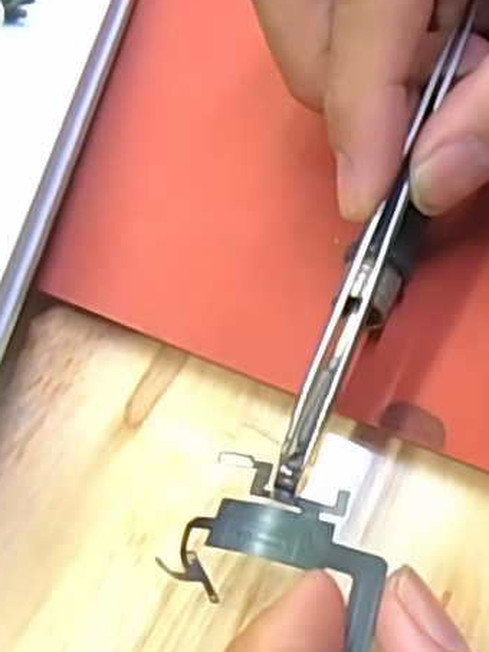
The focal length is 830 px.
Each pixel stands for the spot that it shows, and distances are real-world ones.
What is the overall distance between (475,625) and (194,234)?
0.096 meters

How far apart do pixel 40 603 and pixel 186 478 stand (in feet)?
0.115

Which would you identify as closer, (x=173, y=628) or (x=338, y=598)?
(x=338, y=598)

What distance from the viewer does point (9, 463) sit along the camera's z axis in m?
0.167

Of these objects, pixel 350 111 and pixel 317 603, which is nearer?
pixel 317 603

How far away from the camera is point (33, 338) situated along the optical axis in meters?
0.179

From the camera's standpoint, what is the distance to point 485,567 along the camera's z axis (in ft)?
0.527

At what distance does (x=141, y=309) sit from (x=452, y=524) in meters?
0.076

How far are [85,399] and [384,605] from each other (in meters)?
0.074

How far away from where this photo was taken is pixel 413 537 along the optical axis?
16.3 cm

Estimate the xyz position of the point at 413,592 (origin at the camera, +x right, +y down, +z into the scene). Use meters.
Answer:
(0.027, 0.042, 0.133)

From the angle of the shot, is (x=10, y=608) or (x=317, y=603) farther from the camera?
(x=10, y=608)

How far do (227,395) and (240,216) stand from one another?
41 millimetres

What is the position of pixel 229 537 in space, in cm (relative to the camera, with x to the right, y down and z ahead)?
(-0.3, 3.6, 14.4)

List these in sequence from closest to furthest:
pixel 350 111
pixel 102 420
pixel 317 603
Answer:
pixel 317 603 < pixel 350 111 < pixel 102 420

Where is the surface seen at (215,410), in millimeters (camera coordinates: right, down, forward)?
(-6, 17, 173)

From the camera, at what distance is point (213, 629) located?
15.4cm

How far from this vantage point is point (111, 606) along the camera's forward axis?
0.510 ft

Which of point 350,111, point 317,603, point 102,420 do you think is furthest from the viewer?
point 102,420

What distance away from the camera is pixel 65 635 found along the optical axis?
0.501ft

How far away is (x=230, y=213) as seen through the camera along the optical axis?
0.186 m

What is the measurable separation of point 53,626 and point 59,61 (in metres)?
0.130

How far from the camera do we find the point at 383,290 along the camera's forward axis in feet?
0.538
